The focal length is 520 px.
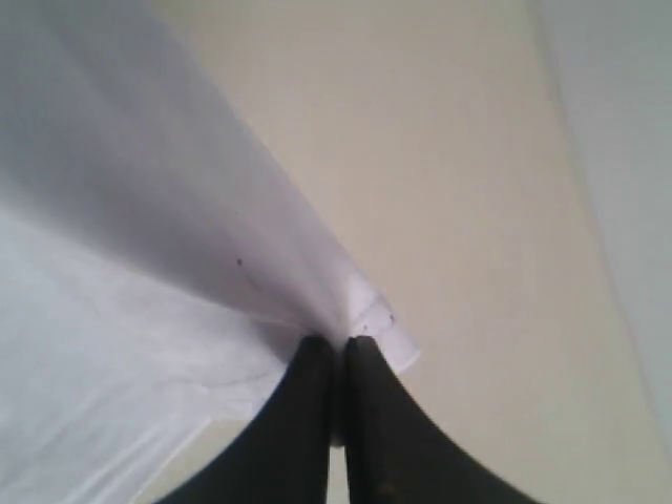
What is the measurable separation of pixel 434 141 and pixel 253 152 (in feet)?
0.324

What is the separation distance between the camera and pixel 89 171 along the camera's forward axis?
19.7 cm

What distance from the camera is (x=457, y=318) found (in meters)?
0.274

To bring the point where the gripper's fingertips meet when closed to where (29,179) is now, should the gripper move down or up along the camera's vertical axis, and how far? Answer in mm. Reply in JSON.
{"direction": "up", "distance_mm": 53}

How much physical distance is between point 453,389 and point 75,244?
7.53 inches

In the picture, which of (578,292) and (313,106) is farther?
(578,292)

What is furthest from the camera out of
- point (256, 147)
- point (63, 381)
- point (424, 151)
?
point (424, 151)

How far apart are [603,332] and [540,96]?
0.144m

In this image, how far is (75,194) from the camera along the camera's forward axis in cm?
19.4

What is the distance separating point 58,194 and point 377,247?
14.3cm

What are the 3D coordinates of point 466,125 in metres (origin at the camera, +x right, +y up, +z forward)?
(0.072, 0.058, 0.284)

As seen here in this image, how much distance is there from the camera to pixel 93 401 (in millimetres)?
191

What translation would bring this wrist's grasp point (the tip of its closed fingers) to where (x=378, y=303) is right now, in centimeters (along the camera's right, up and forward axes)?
(2.0, -0.2, 13.6)

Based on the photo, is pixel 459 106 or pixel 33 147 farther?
pixel 459 106

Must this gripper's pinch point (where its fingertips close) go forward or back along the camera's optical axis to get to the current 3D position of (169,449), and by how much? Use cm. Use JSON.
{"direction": "forward", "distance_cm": 8.3}

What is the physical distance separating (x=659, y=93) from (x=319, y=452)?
0.863 feet

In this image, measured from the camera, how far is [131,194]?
0.203m

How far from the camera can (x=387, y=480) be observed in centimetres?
6.5

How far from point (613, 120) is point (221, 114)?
0.210 metres

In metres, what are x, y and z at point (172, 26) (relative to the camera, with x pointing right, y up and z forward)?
(-0.071, 0.090, 0.229)

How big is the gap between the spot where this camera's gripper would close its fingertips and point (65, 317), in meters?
0.120

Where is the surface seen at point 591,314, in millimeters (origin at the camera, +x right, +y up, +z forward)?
(151, -49, 307)

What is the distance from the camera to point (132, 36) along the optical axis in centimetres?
21.7

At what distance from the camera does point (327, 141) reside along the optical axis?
255mm

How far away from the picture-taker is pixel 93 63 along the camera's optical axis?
0.205 m

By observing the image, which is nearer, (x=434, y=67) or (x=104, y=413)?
(x=104, y=413)

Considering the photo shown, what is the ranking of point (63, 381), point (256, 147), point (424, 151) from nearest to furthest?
point (63, 381), point (256, 147), point (424, 151)
